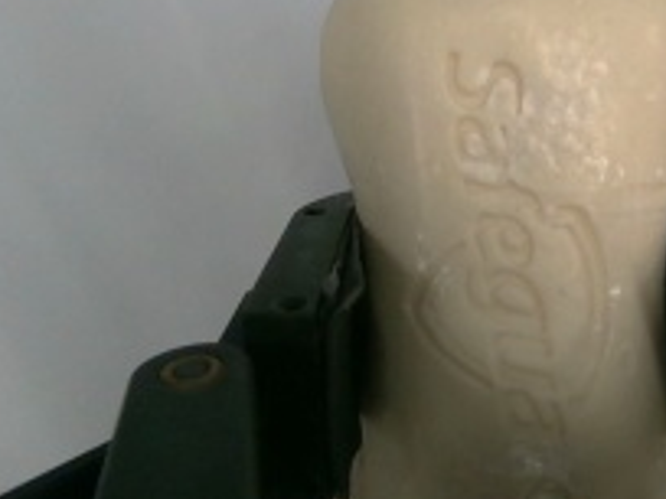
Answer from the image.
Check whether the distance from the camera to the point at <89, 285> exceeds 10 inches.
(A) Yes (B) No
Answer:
B
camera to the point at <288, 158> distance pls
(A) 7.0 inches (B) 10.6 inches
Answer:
A
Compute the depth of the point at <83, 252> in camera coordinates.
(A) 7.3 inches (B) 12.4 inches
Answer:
A
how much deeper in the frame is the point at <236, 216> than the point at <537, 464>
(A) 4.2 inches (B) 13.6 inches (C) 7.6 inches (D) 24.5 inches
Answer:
A
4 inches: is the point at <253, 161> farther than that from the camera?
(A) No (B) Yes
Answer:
B
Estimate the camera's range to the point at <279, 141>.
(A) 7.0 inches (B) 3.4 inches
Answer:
A
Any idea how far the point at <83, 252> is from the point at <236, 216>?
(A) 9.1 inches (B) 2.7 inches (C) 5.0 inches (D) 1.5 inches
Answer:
D
